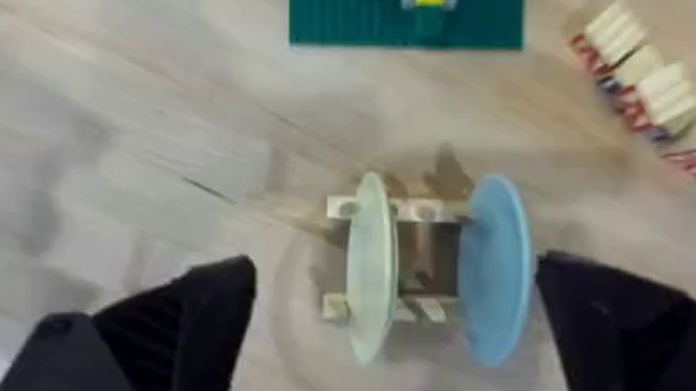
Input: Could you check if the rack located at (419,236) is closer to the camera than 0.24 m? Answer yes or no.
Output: no
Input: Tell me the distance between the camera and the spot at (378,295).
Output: That's 0.345 m.
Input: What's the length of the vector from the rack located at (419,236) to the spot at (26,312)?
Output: Around 0.274 m, point to point.
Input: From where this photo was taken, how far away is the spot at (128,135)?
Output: I'd say 0.442 m.
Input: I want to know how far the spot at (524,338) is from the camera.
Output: The camera is 0.436 m from the spot at (524,338).
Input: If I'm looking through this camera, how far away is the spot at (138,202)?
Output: I'd say 0.442 m.
